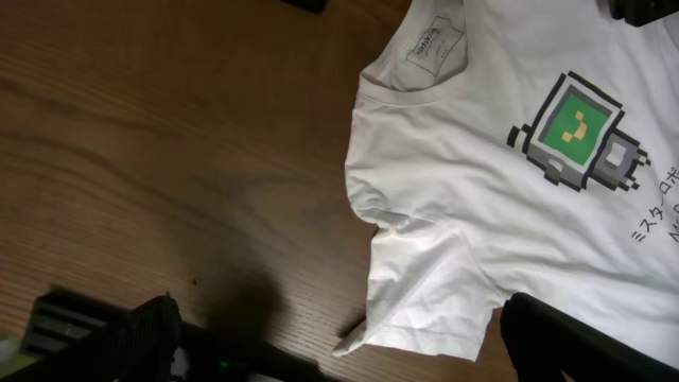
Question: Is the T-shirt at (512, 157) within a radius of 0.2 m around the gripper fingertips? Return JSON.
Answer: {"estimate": false}

